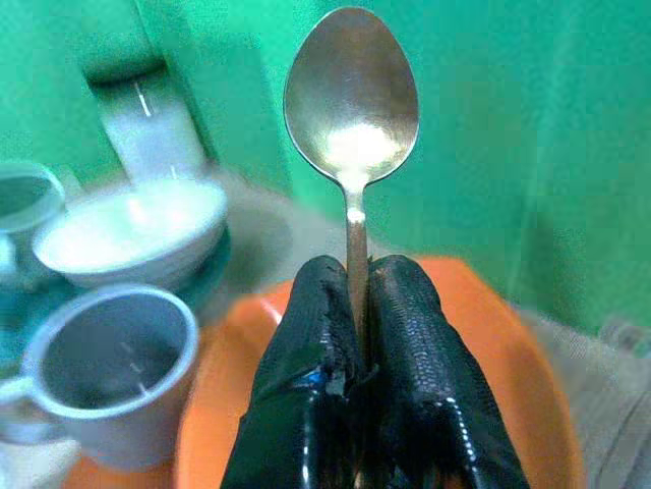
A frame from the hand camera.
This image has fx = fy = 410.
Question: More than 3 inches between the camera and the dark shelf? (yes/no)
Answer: Not in the image

